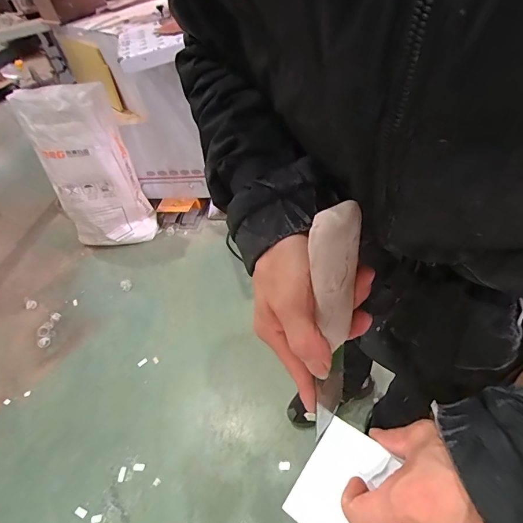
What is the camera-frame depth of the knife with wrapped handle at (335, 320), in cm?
26.1
